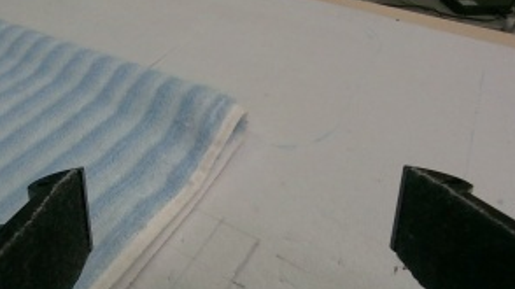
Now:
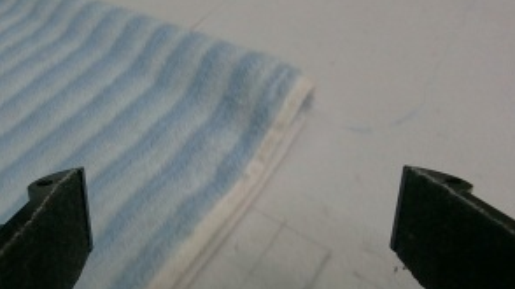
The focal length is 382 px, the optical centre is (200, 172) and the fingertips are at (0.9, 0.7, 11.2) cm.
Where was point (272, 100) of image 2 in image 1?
[212, 123]
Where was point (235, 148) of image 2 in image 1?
[183, 161]
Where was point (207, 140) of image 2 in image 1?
[159, 156]
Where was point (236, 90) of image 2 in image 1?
[184, 115]
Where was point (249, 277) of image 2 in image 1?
[192, 262]
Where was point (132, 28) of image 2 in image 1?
[97, 66]
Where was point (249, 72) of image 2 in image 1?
[194, 101]
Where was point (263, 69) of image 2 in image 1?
[206, 98]
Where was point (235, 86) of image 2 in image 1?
[183, 112]
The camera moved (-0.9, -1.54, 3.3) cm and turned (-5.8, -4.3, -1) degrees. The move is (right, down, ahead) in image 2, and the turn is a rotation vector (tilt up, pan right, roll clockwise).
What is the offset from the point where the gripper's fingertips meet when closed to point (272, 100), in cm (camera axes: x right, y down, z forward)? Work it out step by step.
In image 1: (212, 123)
Lens distortion: small
With the camera's turn undone = (212, 123) rotated by (5.8, 4.3, 1) degrees = (243, 83)
Disparity in x = 243 − 272 = -29 px
Pixels from centre = 243 − 200 = 43 px
Depth = (focal length × move right − pixels from centre × move ahead) / disparity = (382 × (-0.9) − 43 × 3.3) / (-29) = (-343.8 − 141.9) / (-29) = -485.7 / (-29) = 16.7 cm
Right of the camera = (x − centre x) × depth / focal length = (272 − 200) × 16.7 / 382 = 3.1 cm
Down from the camera = (y − centre y) × depth / focal length = (100 − 172) × 16.7 / 382 = -3.1 cm
From the fingertips = (right, down, depth) − fingertips = (3.1, -3.1, 16.7) − (0.9, 0.7, 11.2) = (2.2, -3.8, 5.5) cm
Between the fingers? no
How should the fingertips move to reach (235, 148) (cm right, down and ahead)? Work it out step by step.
In image 1: (183, 161)
Lens distortion: small
With the camera's turn undone = (183, 161) rotated by (5.8, 4.3, 1) degrees = (212, 122)
Disparity in y = 122 − 148 = -26 px
Pixels from centre = 122 − 172 = -50 px
Depth = (focal length × move down − pixels from centre × move ahead) / disparity = (382 × (-1.54) − (-50) × 3.3) / (-26) = (-588.28 − (-165)) / (-26) = -423.28 / (-26) = 16.3 cm
Right of the camera = (x − centre x) × depth / focal length = (235 − 200) × 16.3 / 382 = 1.5 cm
Down from the camera = (y − centre y) × depth / focal length = (148 − 172) × 16.3 / 382 = -1.0 cm
From the fingertips = (right, down, depth) − fingertips = (1.5, -1.0, 16.3) − (0.9, 0.7, 11.2) = (0.6, -1.7, 5.1) cm
Between the fingers? no
